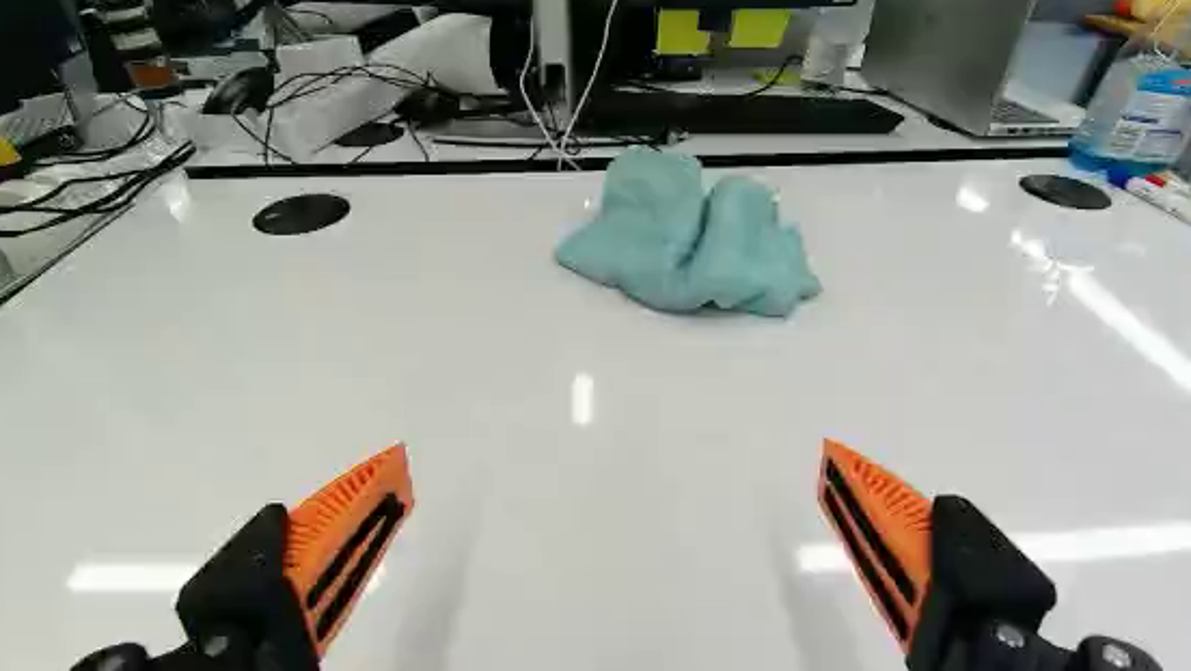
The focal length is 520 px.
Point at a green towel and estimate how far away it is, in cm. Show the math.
Pixel: (676, 249)
Opposite edges: (603, 204), (819, 291)
Apparent span = √((819 - 603)² + (291 - 204)²) = 233 px
Physical span ≈ 20.4 cm
Distance from the camera = focal length · physical span / apparent span = 520 · 20.4 / 233 = 45.5 cm
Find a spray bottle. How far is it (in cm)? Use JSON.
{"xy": [1142, 111], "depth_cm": 56.1}
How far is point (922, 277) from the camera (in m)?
0.439
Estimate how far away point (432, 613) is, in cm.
22.3
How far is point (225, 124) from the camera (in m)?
0.543
